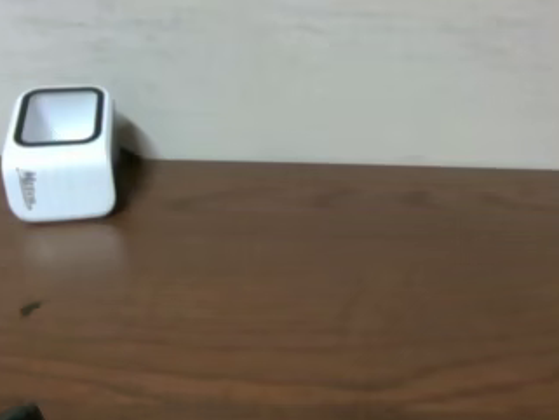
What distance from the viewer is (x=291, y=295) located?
1.333 feet

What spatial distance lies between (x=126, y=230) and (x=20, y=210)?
0.09 m

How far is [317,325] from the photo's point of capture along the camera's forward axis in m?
0.38

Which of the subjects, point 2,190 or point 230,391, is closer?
point 230,391

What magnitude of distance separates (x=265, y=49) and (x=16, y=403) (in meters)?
0.39

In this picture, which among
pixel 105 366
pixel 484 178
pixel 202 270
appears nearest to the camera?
pixel 105 366

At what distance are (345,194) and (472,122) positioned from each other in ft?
0.53

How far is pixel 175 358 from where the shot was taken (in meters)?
0.35

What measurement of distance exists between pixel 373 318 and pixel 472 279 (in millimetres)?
92

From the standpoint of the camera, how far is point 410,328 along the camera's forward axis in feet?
1.21

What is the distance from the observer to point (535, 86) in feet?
1.84

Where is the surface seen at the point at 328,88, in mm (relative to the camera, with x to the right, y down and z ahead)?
(51, -124, 584)

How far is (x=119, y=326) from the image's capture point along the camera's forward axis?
14.97 inches

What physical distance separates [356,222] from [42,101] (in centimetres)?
30.9

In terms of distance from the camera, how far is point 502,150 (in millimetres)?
596

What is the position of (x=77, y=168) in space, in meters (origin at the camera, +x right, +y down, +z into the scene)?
(-0.169, -0.034, 0.492)

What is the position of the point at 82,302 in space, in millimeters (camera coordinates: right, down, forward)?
(-137, 65, 405)

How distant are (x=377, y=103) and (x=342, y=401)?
0.36 meters

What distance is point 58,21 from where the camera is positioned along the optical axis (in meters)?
0.58

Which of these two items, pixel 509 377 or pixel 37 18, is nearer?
pixel 509 377

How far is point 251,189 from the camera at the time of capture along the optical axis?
0.56 meters

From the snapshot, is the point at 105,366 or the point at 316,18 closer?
the point at 105,366

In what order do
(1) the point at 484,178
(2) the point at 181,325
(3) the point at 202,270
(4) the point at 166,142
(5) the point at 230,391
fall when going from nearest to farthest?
(5) the point at 230,391
(2) the point at 181,325
(3) the point at 202,270
(1) the point at 484,178
(4) the point at 166,142
